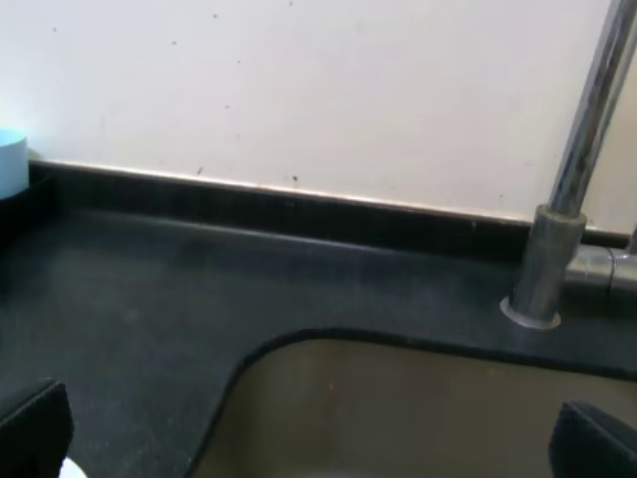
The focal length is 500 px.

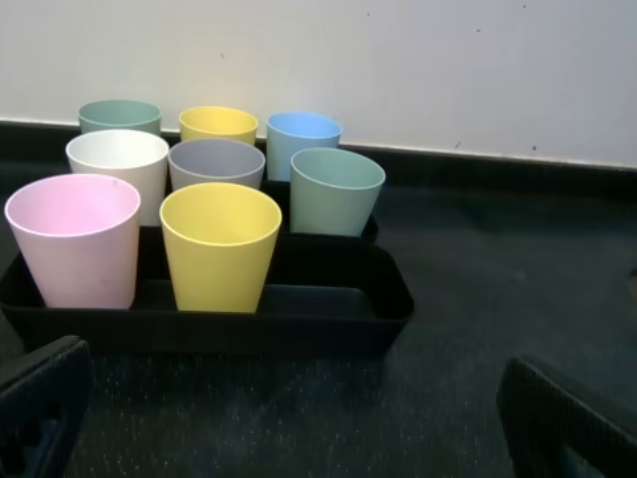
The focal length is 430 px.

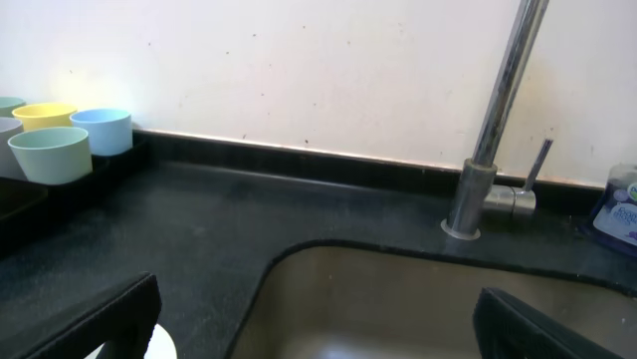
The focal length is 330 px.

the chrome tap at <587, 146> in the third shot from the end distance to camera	34 cm
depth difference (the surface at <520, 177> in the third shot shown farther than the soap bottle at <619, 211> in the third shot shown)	8 cm
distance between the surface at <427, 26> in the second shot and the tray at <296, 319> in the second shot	35 cm
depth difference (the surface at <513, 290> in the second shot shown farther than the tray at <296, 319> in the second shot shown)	14 cm
